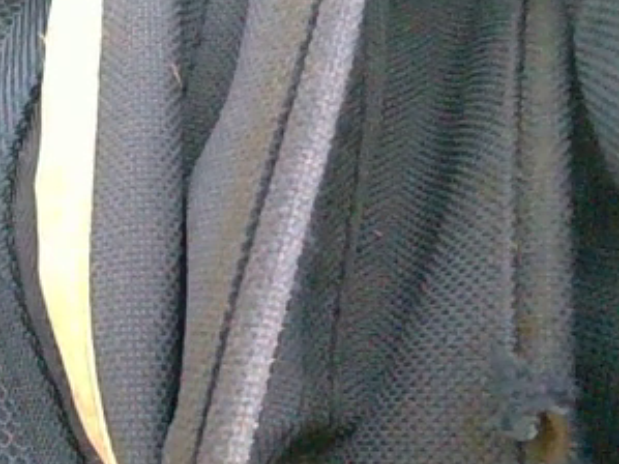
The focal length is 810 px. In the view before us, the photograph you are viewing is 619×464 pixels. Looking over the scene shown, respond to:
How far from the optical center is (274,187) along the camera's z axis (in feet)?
0.261

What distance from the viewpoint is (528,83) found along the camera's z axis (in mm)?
109

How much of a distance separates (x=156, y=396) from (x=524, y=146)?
0.056 meters

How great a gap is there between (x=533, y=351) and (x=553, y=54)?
37 mm

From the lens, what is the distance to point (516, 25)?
112 millimetres

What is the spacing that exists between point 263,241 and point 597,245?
0.048m

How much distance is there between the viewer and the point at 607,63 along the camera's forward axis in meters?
0.101

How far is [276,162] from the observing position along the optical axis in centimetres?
8.0

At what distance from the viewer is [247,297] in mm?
77

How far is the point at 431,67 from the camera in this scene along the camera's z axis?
0.116 meters

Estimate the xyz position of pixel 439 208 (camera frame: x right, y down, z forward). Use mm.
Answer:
(17, -3, 111)

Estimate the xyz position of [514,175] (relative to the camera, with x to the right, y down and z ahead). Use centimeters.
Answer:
(2.5, -0.7, 10.7)

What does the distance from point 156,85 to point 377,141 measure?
0.107 ft

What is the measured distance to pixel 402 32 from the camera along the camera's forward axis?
0.117 metres

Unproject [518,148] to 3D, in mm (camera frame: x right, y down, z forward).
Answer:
(26, -10, 108)

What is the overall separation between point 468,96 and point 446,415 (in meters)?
0.042

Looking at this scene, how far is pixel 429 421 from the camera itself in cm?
10.3
